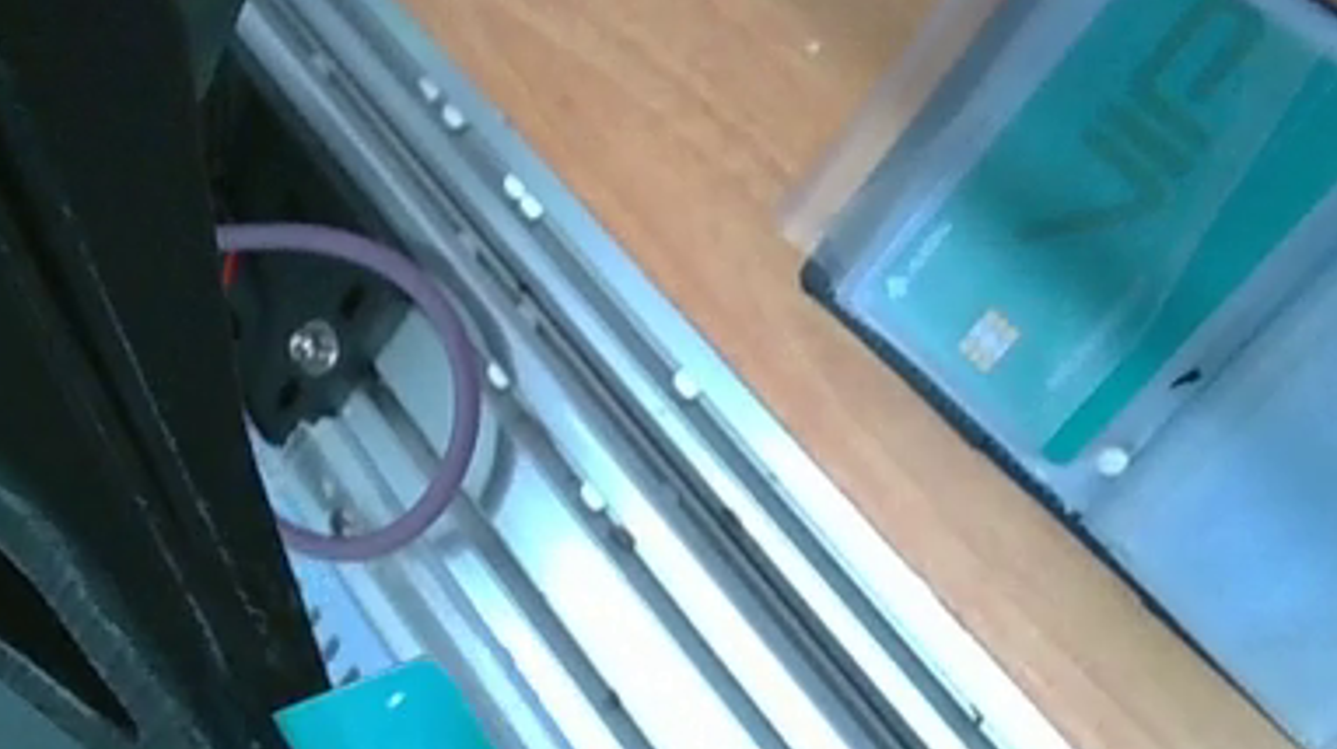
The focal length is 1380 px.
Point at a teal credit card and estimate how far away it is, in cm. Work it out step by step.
Pixel: (1188, 127)
Edges: (955, 398), (1283, 25)
Span in the image = sqrt((1283 - 955)**2 + (398 - 25)**2) = 497 px
Actual span ~ 8.8 cm
Depth = focal length * actual span / span in the image = 1380 * 8.8 / 497 = 24.4 cm
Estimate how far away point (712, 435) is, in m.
0.326
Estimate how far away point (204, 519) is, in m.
0.124
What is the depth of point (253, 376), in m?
0.396
